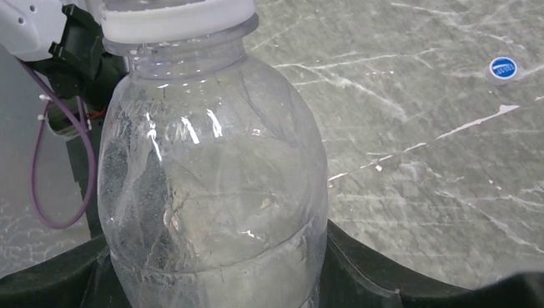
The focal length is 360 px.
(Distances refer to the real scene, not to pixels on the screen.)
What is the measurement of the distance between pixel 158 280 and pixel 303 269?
0.118 feet

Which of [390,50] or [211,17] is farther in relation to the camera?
[390,50]

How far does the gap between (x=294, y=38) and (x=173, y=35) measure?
468mm

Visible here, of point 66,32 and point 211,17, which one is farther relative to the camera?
point 66,32

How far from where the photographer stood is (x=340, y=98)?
47.8 centimetres

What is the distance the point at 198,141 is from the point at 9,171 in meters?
0.576

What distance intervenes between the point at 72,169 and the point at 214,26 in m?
0.508

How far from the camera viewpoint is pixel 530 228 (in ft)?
1.334

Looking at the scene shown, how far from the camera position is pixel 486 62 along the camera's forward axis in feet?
1.532

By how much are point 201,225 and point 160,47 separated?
1.44 inches

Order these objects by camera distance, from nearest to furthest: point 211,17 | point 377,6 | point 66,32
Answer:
point 211,17
point 66,32
point 377,6

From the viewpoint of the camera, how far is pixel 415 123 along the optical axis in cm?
45.6

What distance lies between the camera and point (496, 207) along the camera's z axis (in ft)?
1.368

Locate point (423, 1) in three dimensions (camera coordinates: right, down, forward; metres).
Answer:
(0.200, -0.203, 0.502)

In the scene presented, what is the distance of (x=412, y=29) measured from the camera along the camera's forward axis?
0.492 m

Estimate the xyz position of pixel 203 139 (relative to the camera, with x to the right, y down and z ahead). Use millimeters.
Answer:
(-14, -3, 73)

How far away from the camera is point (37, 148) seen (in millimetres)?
513

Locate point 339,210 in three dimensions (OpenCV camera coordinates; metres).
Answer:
(0.079, 0.068, 0.436)

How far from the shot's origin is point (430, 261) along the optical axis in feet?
1.341

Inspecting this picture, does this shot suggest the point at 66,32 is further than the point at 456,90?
No

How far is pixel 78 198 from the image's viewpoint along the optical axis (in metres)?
0.480

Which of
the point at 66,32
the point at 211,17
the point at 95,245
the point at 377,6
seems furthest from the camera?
the point at 377,6

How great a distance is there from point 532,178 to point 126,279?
468 millimetres
